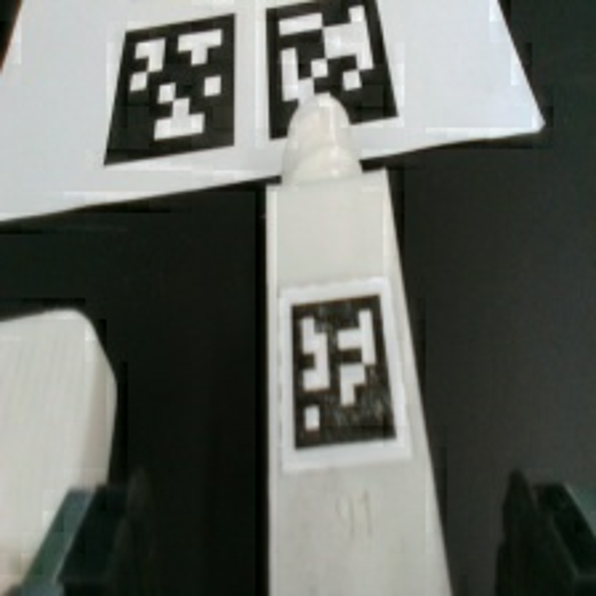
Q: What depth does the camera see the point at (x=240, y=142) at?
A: The point at (x=240, y=142) is at a depth of 157 mm.
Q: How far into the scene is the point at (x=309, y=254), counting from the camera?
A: From where the picture was taken, the point at (x=309, y=254) is about 99 mm away.
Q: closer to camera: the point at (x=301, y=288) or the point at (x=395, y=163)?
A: Out of the point at (x=301, y=288) and the point at (x=395, y=163), closest to the camera is the point at (x=301, y=288).
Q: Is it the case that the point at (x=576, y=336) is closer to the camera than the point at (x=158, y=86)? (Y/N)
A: Y.
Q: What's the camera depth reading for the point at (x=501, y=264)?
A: The point at (x=501, y=264) has a depth from the camera of 131 mm.
